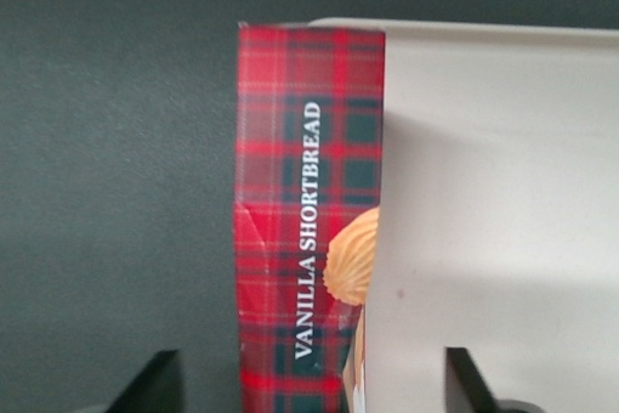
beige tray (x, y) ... (560, 209)
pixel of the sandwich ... No sandwich visible.
